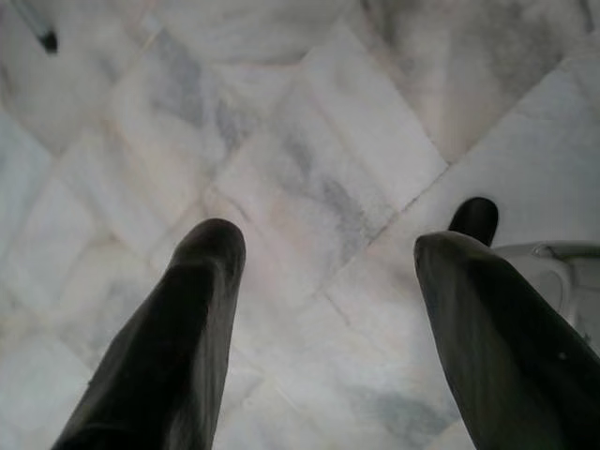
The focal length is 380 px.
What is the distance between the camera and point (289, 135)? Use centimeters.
I'd estimate 65 cm.
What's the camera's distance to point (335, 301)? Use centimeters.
I'd say 65 cm.
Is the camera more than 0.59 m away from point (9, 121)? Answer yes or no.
yes
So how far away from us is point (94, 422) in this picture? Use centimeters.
The depth is 7 cm.
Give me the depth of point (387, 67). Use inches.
It's roughly 24 in from the lens.
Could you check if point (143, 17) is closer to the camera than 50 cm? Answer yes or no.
no
